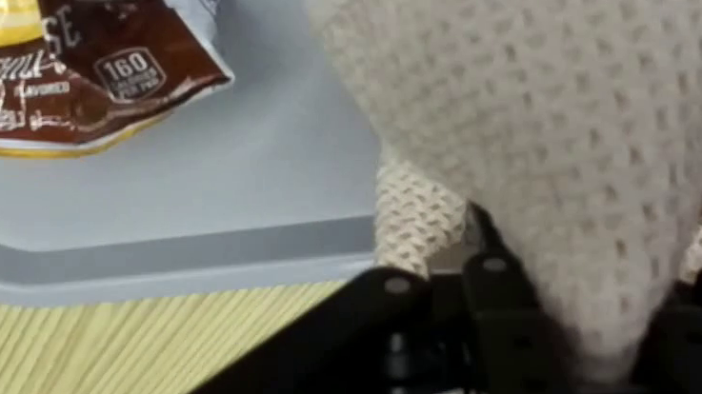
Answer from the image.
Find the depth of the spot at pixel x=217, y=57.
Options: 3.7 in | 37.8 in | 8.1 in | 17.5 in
8.1 in
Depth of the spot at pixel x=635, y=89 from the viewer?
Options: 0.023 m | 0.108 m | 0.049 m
0.108 m
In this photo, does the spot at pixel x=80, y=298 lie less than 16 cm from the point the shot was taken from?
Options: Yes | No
No
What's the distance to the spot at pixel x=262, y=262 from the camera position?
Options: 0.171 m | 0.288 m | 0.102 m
0.288 m
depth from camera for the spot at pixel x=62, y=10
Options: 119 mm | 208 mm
208 mm
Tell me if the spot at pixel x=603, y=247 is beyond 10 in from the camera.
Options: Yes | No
No
